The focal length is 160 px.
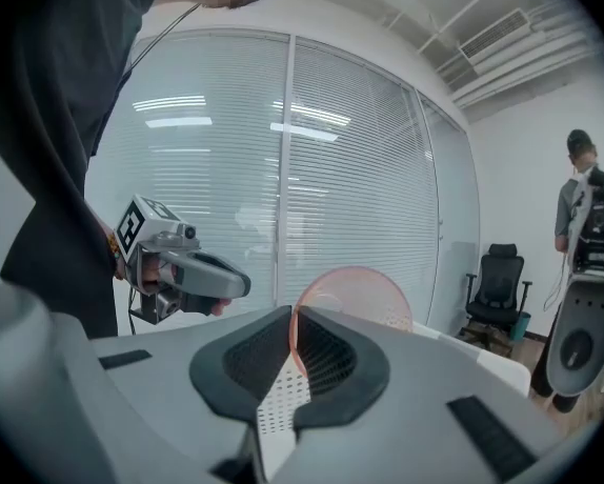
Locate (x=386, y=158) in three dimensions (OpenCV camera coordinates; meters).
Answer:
(0.486, -0.469, 0.777)

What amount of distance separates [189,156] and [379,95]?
1186mm

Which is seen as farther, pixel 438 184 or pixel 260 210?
pixel 438 184

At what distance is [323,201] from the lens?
2.234 feet

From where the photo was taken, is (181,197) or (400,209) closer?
(181,197)

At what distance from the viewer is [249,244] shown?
1.997 feet

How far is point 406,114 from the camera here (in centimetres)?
82.9

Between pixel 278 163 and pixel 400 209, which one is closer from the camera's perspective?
pixel 278 163

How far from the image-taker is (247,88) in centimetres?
54.3

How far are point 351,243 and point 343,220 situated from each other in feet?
0.386

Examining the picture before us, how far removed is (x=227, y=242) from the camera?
58.4 centimetres

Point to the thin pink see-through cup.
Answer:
(358, 293)

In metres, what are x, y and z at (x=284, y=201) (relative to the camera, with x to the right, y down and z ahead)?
(-0.071, -0.165, 0.631)

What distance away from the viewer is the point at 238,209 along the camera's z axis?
1.924 ft

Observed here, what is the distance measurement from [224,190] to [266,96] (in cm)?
50.9

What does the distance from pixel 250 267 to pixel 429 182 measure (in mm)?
1242

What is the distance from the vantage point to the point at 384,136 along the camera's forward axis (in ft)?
2.523

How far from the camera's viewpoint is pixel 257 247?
0.618m
